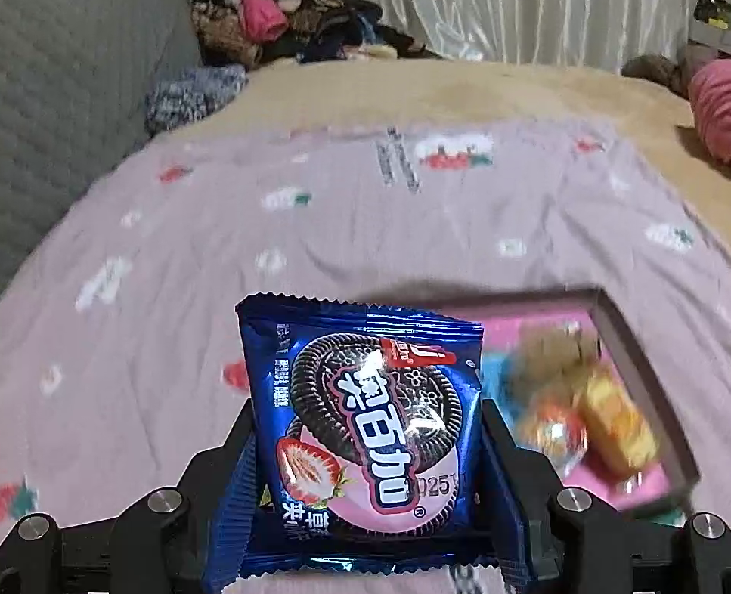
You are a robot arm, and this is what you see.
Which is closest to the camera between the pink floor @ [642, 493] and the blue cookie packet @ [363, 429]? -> blue cookie packet
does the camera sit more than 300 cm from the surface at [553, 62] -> No.
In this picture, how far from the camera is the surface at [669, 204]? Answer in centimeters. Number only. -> 58.1
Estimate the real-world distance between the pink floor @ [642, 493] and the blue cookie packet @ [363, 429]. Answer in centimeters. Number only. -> 29.6
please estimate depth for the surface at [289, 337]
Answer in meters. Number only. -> 0.112
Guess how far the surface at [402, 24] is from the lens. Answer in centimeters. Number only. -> 207.2
